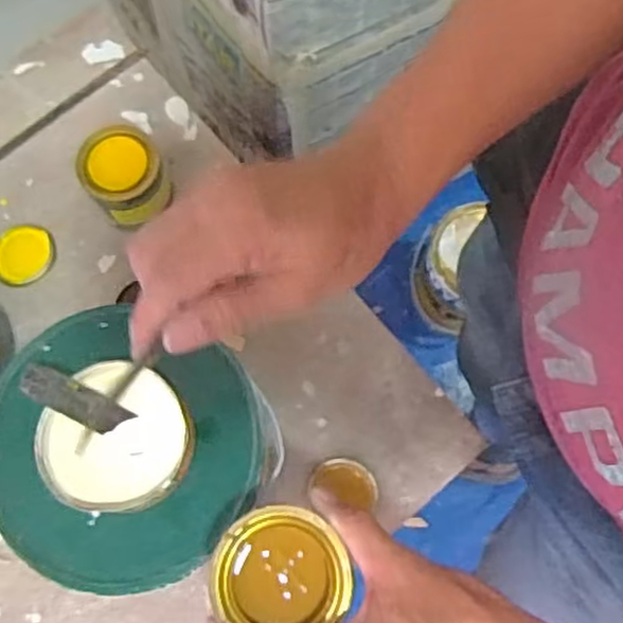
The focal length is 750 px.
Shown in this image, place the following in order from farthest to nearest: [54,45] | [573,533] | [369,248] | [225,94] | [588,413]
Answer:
[225,94] → [54,45] → [573,533] → [369,248] → [588,413]

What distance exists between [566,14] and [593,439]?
18.6cm

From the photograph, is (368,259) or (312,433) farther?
(312,433)

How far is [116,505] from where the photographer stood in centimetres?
42.5

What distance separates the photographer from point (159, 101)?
0.751 m

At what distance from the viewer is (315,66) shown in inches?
32.05

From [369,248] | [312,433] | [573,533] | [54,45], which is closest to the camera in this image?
[369,248]

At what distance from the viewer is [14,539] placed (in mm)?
444

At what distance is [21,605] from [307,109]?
607 millimetres

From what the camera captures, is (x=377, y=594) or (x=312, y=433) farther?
(x=312, y=433)

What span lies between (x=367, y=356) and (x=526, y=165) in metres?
0.248

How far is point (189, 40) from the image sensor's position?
0.968 meters

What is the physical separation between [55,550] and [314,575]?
15.7cm

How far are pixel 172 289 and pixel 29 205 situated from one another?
0.444 metres

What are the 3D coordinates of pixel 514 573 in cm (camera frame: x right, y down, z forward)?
(18.2, 23.5, 68.8)

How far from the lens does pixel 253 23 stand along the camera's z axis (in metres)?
0.741

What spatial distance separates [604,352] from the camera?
0.294 meters

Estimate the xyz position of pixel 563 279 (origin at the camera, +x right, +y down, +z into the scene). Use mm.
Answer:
(106, -14, 319)

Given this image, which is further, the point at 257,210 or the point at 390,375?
the point at 390,375

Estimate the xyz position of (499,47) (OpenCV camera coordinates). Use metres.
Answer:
(0.085, -0.119, 0.336)

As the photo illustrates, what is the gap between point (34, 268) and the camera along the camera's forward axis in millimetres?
698

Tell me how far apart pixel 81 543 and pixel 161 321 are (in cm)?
17.8

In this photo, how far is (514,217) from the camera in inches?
20.03
